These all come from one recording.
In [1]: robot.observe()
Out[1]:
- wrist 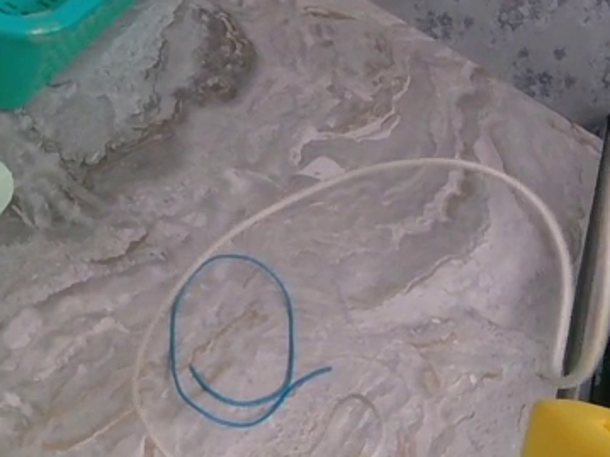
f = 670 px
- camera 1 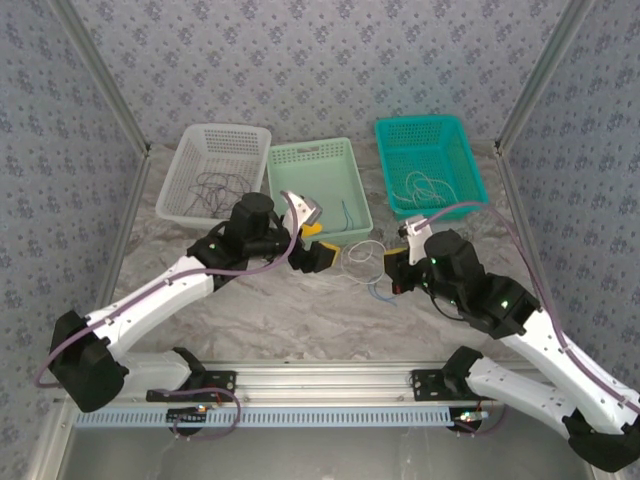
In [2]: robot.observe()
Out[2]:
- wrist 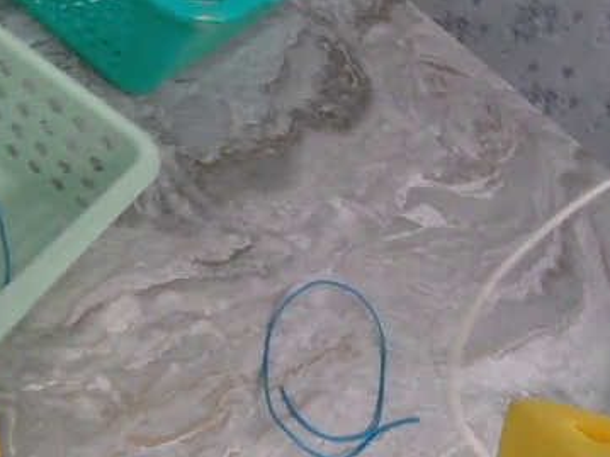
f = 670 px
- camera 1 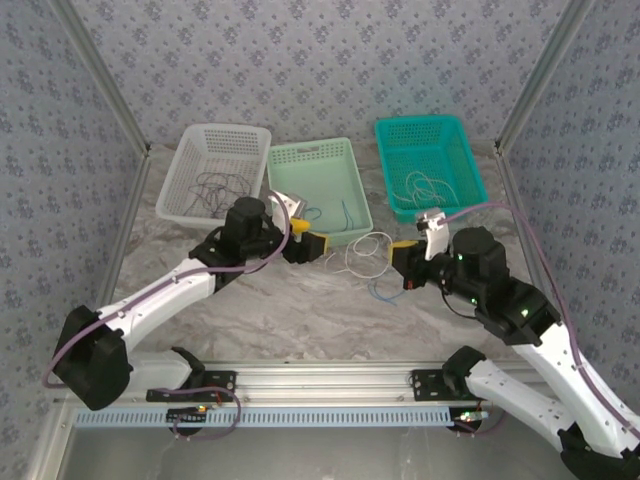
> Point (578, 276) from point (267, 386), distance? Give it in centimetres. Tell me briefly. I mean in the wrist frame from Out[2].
The actual distance between point (578, 276) and point (267, 386) is close to 28 centimetres.
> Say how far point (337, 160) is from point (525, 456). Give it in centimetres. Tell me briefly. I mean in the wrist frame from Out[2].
The estimated distance from point (525, 456) to point (337, 160) is 38 centimetres.
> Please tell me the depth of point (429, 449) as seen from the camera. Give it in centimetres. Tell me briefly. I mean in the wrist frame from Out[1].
Point (429, 449) sits 39 centimetres from the camera.
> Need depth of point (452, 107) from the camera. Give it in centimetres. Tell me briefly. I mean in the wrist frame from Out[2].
The estimated depth of point (452, 107) from the camera is 57 centimetres.
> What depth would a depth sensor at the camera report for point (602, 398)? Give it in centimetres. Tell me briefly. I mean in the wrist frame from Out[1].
In camera coordinates, point (602, 398) has a depth of 45 centimetres.
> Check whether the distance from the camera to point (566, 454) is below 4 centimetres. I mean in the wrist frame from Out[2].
no
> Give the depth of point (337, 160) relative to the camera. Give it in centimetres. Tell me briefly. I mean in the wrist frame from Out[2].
Point (337, 160) has a depth from the camera of 47 centimetres.
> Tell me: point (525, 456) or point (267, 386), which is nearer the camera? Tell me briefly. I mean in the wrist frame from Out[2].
Between point (525, 456) and point (267, 386), the one more in the foreground is point (525, 456).
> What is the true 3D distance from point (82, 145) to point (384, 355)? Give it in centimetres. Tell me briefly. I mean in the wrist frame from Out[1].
A string stretched from point (82, 145) to point (384, 355) would measure 23 centimetres.
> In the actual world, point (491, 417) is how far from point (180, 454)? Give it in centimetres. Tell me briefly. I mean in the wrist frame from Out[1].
Point (491, 417) and point (180, 454) are 19 centimetres apart.
